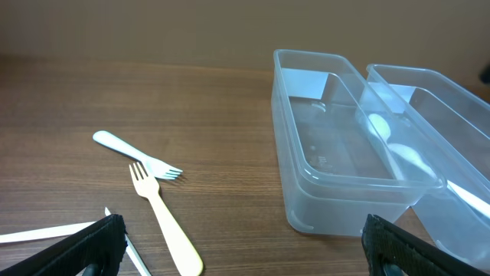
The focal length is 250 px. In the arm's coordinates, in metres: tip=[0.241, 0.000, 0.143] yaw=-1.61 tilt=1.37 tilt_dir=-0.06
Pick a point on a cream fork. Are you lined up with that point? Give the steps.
Cream fork: at (184, 254)
Going straight down, the gripper lands: below the picture
Error right in the picture ≈ -0.044 m
Error up in the picture ≈ 0.065 m
Picture right, in the arm's axes = (cos(yaw), sin(yaw)) = (cos(-1.61), sin(-1.61)) = (-0.039, -0.999)
Picture up, in the arm's axes = (-sin(yaw), cos(yaw)) = (0.999, -0.039)
Move = error right × picture right + error up × picture up = -0.044 × (-0.039, -0.999) + 0.065 × (0.999, -0.039) = (0.067, 0.041) m
New position = tip + move = (0.241, 0.000) + (0.067, 0.041) = (0.308, 0.041) m
Distance to move = √(0.067² + 0.041²) = 0.079 m
Lined up (within 0.02 m)? 0.079 ≥ 0.02, so no
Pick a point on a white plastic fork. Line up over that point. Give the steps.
White plastic fork: at (164, 172)
Going straight down, the gripper lands: below the picture
Error right in the picture ≈ -0.090 m
Error up in the picture ≈ 0.171 m
Picture right, in the arm's axes = (cos(yaw), sin(yaw)) = (cos(-1.61), sin(-1.61)) = (-0.039, -0.999)
Picture up, in the arm's axes = (-sin(yaw), cos(yaw)) = (0.999, -0.039)
Move = error right × picture right + error up × picture up = -0.090 × (-0.039, -0.999) + 0.171 × (0.999, -0.039) = (0.174, 0.083) m
New position = tip + move = (0.241, 0.000) + (0.174, 0.083) = (0.415, 0.083) m
Distance to move = √(0.174² + 0.083²) = 0.193 m
Lined up to begin with (within 0.02 m)? 0.193 ≥ 0.02, so no
